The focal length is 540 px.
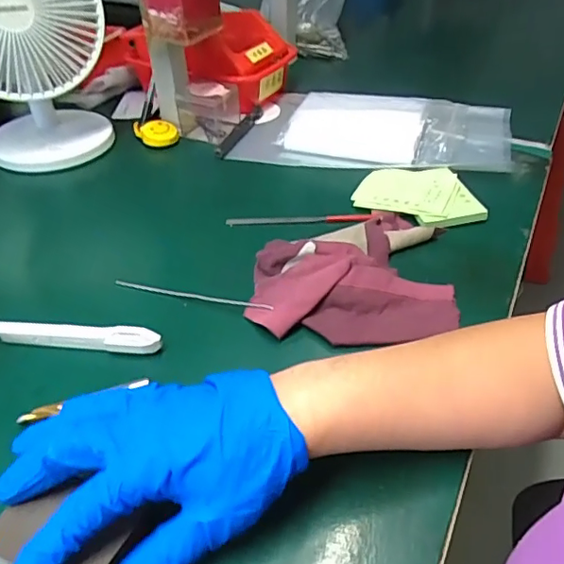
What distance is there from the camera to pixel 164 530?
0.902 ft

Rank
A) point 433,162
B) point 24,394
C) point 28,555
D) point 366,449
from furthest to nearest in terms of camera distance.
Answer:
1. point 433,162
2. point 24,394
3. point 366,449
4. point 28,555

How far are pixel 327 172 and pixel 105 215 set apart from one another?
27.0cm

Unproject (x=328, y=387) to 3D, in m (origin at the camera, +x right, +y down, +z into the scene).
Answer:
(0.026, 0.058, 0.292)

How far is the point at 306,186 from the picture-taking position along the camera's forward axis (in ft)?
2.057

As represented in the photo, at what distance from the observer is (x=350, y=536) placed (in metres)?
0.293

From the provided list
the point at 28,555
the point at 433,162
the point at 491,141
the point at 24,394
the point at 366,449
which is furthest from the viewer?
the point at 491,141

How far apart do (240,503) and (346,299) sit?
0.646 ft

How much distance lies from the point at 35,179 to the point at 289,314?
1.276 feet

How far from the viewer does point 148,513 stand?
285 millimetres

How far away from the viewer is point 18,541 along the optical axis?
0.288m

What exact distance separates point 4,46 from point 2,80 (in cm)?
3.4

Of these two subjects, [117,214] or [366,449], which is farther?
[117,214]

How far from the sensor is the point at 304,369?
1.002ft

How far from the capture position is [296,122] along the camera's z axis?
25.51 inches

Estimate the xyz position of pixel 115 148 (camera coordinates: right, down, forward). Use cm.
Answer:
(-19.6, -15.9, 67.9)

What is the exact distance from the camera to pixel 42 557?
0.258m

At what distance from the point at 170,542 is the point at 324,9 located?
859 millimetres

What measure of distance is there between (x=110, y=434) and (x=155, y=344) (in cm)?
12.7

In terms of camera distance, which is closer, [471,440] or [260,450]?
[260,450]

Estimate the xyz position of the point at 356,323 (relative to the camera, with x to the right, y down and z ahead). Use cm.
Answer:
(5.9, 3.3, 41.8)

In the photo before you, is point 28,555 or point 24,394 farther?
point 24,394

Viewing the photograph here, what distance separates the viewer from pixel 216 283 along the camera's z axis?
71.2cm
